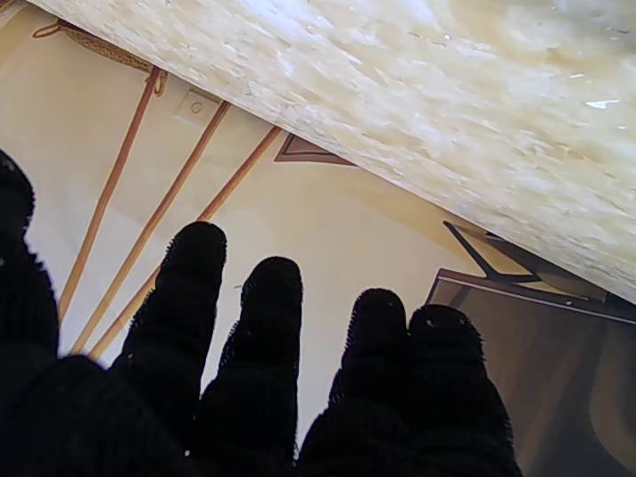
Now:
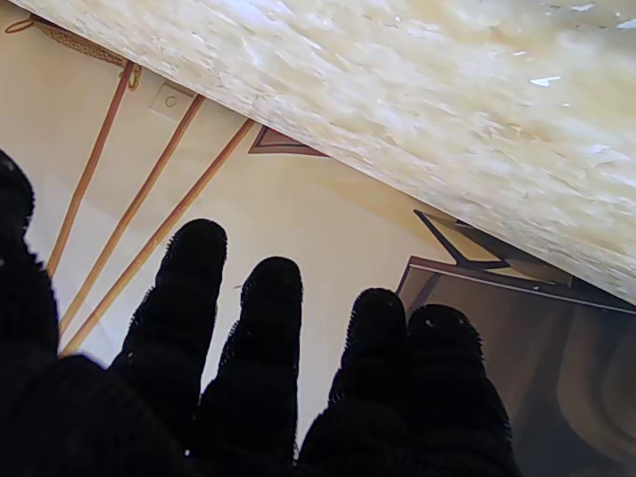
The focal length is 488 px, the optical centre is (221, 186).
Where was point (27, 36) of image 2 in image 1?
[54, 40]
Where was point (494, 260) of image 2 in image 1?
[525, 274]
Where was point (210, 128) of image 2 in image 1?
[236, 135]
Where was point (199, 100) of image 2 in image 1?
[225, 106]
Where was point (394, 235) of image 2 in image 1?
[422, 247]
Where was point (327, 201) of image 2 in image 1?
[354, 210]
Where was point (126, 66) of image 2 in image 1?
[152, 72]
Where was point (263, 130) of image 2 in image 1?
[290, 138]
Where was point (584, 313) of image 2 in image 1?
[619, 329]
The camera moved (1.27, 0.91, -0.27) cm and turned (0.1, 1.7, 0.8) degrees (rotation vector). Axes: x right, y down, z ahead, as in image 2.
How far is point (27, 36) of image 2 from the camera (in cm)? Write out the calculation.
In image 1: (54, 40)
Lens distortion: small
Corrected for the turn = (54, 40) rotated by (-0.1, -1.7, -0.8) degrees = (36, 42)
Shift in x = 36 - 27 = 9 px, too small to triangulate
Depth by eye ≈ 65.0 cm
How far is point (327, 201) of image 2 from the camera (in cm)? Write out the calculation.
In image 1: (354, 210)
Lens distortion: small
Corrected for the turn = (354, 210) rotated by (-0.1, -1.7, -0.8) degrees = (339, 209)
Shift in x = 339 - 327 = 12 px
Pixels from centre = 339 - 221 = 118 px
Depth = (focal length × move right - pixels from centre × move ahead) / shift = (488 × 1.27 - 118 × (-0.27)) / 12 = (619.76 - (-31.86)) / 12 = 651.62 / 12 = 54.3 cm
